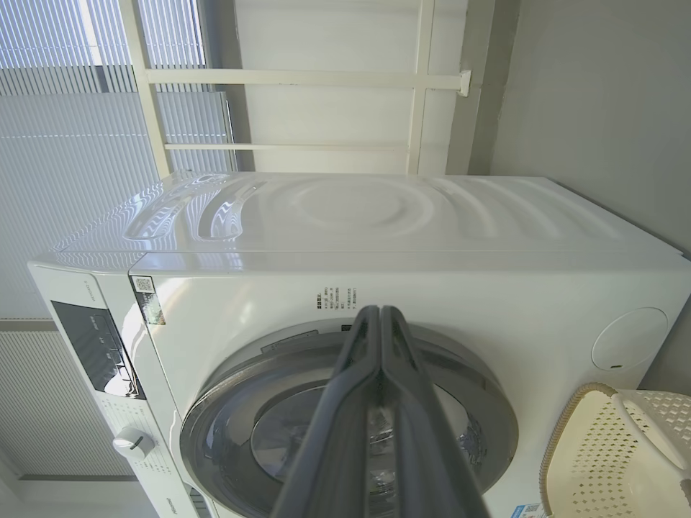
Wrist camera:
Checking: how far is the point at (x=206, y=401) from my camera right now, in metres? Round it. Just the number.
0.43
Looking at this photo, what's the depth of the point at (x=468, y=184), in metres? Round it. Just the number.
0.63
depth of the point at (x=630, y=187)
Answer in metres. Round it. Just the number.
0.52
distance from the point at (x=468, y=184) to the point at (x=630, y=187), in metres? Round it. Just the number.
0.26
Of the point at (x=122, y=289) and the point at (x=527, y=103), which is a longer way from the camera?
point at (x=527, y=103)
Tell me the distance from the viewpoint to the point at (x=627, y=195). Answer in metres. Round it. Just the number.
0.53
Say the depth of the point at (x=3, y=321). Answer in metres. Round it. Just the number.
1.55
